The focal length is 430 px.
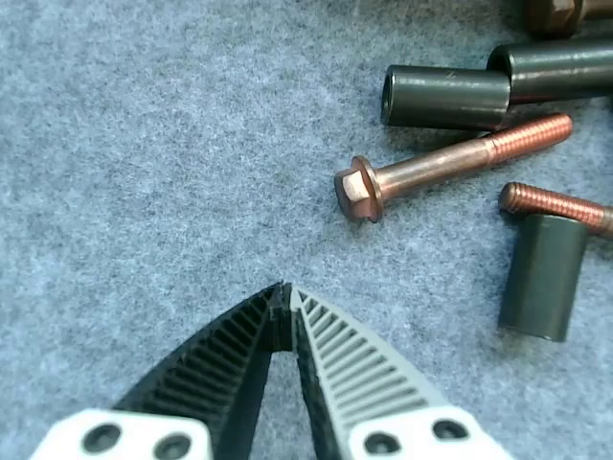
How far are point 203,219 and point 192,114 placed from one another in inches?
1.32

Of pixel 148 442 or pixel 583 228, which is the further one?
pixel 583 228

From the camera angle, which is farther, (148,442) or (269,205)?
(269,205)

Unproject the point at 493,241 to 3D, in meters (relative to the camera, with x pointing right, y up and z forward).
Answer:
(0.057, -0.004, 0.132)

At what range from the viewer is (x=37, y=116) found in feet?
0.444

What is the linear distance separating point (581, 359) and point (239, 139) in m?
0.123

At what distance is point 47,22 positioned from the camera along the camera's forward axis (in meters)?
0.138

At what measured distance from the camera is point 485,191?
0.134m

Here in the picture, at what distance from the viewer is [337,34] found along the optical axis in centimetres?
13.7

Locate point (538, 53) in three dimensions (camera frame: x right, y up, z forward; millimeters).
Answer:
(67, 50, 123)

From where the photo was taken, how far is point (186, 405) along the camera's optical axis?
8.3cm

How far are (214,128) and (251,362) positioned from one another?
74 millimetres

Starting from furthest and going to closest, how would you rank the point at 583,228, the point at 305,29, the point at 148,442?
1. the point at 305,29
2. the point at 583,228
3. the point at 148,442

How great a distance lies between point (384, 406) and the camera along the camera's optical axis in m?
0.080

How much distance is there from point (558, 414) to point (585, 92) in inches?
3.74

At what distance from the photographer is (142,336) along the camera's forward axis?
0.129 meters

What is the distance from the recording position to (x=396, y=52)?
5.40 inches

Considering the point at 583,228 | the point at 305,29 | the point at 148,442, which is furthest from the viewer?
the point at 305,29

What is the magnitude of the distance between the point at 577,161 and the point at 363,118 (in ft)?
0.221

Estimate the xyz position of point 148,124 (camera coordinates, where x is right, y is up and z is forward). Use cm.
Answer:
(-4.9, 3.3, 13.5)

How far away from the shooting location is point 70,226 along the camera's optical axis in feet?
0.435

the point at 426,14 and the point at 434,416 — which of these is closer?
the point at 434,416

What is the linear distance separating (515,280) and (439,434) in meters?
0.063
